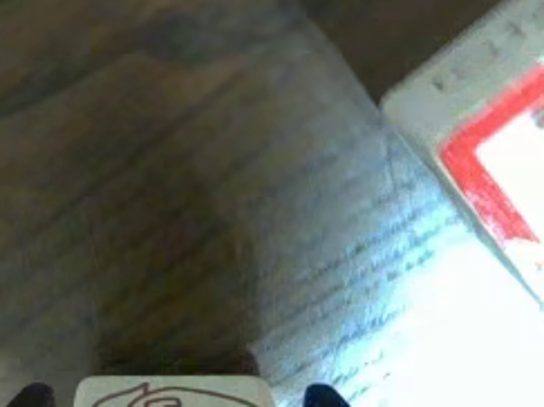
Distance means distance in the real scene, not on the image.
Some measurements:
[INFO] the point at x=50, y=119 to the point at x=287, y=59 dist: 35mm.
[INFO] the point at x=263, y=16 depth (from camera): 100mm.
[INFO] spatial distance the point at x=263, y=16 to the point at x=249, y=25: 2mm.
[INFO] the point at x=406, y=264 to the point at x=139, y=374 dist: 44mm.
